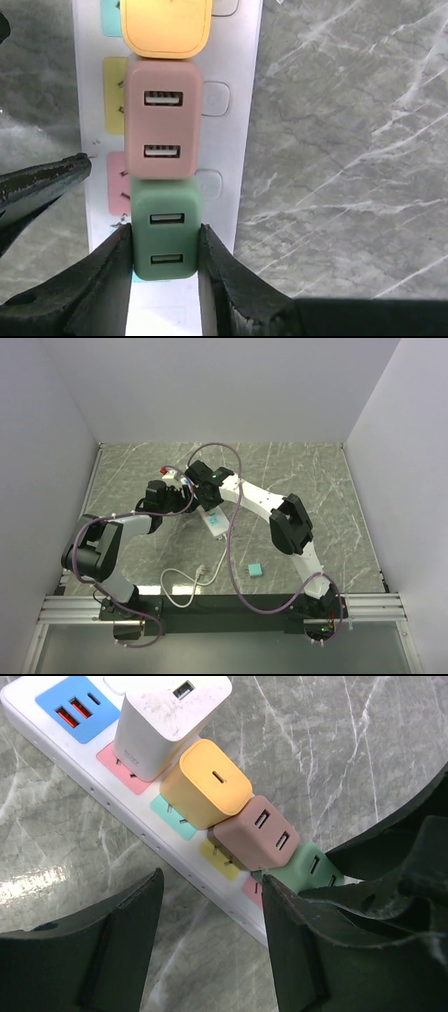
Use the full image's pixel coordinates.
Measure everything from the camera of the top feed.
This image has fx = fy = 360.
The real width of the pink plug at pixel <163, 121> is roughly 25 millimeters.
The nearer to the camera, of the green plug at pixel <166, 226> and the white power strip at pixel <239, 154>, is the green plug.
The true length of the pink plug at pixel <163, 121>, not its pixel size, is 40 millimeters.
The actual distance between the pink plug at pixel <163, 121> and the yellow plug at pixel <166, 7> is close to 34 millimeters.
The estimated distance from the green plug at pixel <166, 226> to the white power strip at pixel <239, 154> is 62 millimeters.
